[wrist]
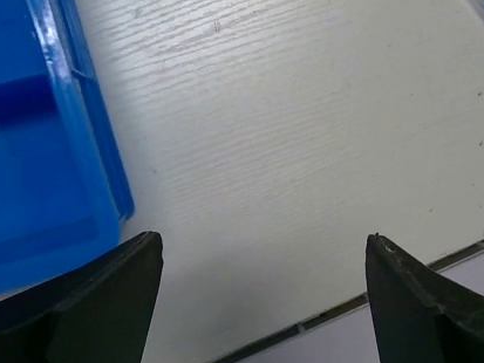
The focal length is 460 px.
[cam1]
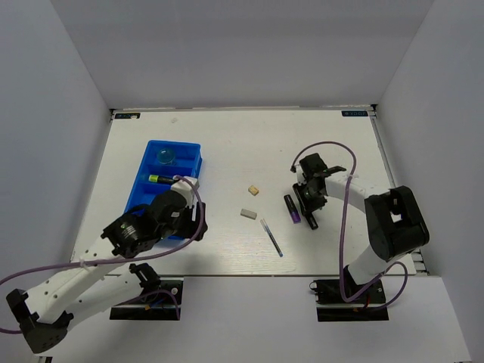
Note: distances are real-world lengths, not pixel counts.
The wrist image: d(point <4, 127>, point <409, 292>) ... 26.3cm
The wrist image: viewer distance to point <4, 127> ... 28.2cm
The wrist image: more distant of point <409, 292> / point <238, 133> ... point <238, 133>
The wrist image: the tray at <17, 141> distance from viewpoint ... 28.4cm
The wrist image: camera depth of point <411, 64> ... 30.6cm
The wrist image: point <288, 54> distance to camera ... 29.8cm
